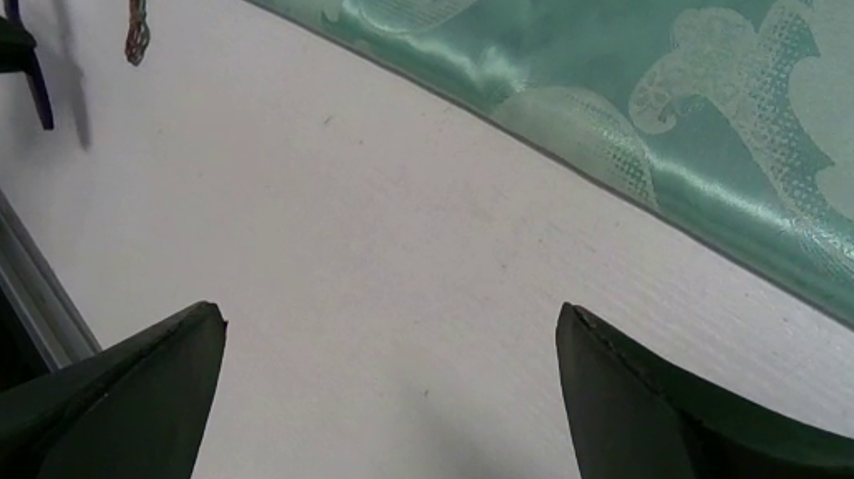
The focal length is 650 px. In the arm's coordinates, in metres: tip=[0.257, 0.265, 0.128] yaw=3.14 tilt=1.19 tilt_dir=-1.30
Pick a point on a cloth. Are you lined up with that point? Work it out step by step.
Cloth: at (745, 80)
Going straight down, the gripper lands at: (568, 350)
Offset right in the image ≈ 0.069 m
Offset up in the image ≈ 0.087 m
Image right, in the arm's axes = (cos(yaw), sin(yaw)) = (cos(3.14), sin(3.14)) = (-1.000, 0.002)
Image up, in the arm's axes = (-sin(yaw), cos(yaw)) = (-0.002, -1.000)
Move = offset right * image right + offset up * image up = 0.069 * (-1.000, 0.002) + 0.087 * (-0.002, -1.000) = (-0.069, -0.087) m
Target = tip + move = (0.257, 0.265) + (-0.069, -0.087) = (0.188, 0.178) m
Length of the move = sqrt((-0.069)^2 + (-0.087)^2) = 0.111 m
Lined up (within 0.02 m)? 0.111 >= 0.02, so no
